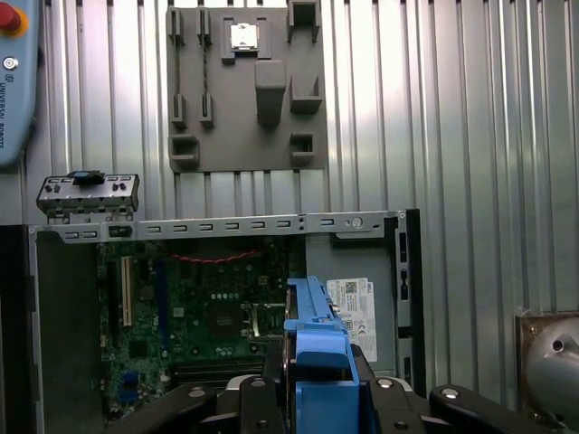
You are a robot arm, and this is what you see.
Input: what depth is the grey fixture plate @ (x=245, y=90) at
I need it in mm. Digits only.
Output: 470
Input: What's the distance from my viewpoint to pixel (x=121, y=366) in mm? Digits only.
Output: 449
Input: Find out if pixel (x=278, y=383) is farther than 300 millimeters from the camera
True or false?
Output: False
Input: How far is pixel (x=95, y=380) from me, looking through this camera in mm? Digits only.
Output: 435
